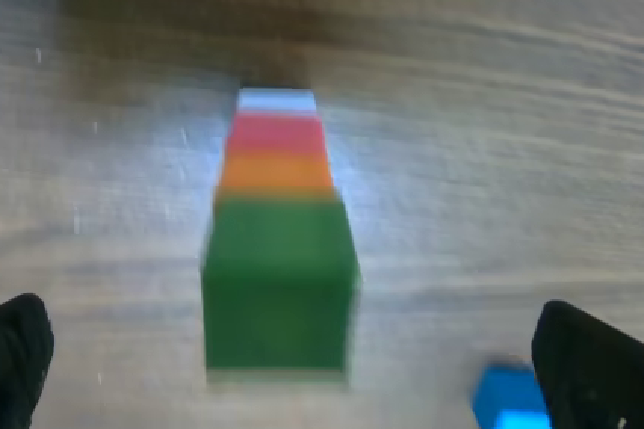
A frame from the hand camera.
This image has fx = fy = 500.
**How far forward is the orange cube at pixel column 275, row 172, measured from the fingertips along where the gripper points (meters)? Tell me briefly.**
Close to 0.025 meters.

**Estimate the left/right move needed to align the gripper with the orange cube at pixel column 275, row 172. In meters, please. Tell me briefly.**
Maybe 0.006 meters left.

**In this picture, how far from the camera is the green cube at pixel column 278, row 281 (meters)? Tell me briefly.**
It's roughly 0.081 meters from the lens.

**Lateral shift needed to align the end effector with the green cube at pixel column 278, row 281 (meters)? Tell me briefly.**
Close to 0.002 meters left.

